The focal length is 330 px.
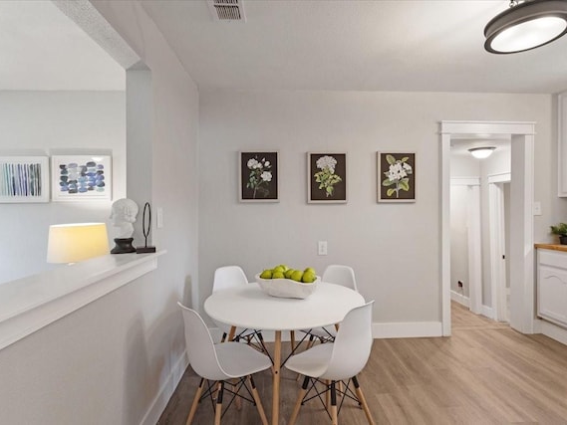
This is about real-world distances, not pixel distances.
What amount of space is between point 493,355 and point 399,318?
850 mm

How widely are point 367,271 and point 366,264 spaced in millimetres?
71

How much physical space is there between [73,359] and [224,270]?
1523 mm

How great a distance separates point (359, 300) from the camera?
207 centimetres

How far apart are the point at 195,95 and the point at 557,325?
13.7 ft

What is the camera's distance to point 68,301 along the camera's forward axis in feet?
3.89

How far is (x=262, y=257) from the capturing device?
3.27m

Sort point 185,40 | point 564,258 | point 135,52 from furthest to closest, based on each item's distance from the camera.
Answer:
1. point 564,258
2. point 185,40
3. point 135,52

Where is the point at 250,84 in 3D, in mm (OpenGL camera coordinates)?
(-307, 1215, -3106)

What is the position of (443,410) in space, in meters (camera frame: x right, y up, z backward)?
(1.05, -1.29, -2.09)

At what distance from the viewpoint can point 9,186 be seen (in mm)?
3048

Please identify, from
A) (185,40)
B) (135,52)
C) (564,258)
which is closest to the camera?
(135,52)

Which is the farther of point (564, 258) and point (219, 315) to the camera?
point (564, 258)

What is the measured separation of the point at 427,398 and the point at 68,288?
2.30 meters

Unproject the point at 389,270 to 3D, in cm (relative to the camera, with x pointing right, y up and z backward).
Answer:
(108, -59, -330)

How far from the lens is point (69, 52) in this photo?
243cm

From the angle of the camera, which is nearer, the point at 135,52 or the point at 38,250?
the point at 135,52

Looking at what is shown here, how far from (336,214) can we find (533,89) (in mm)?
2335

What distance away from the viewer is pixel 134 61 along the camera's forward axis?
6.14 ft

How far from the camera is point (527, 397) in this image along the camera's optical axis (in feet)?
7.25

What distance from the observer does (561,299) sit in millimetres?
3001

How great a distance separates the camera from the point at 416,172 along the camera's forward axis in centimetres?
328
